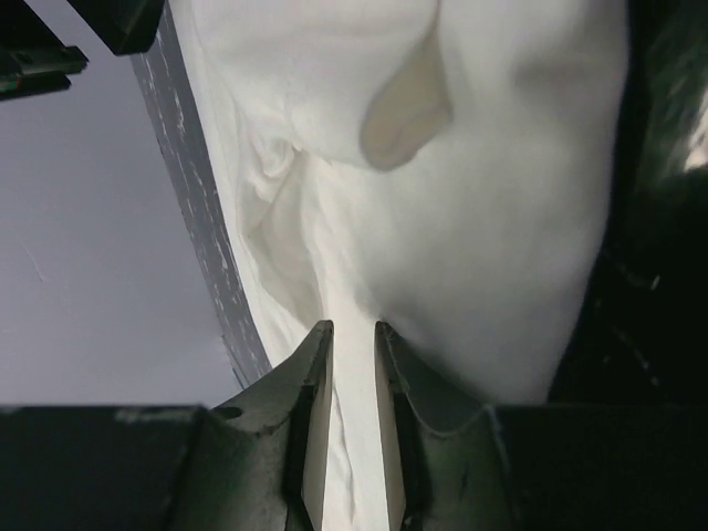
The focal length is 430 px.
camera proximity point <40, 227> vs point <495, 45>: Point <495, 45>
farther from lens, point <201, 336> or point <419, 372>: Point <201, 336>
depth of point <242, 374>: 28.5 inches
range to point <309, 93>: 4.1 inches
point <406, 151> z distance from camera: 3.9 inches
measured distance point <406, 151> to point <495, 45>: 1.2 inches
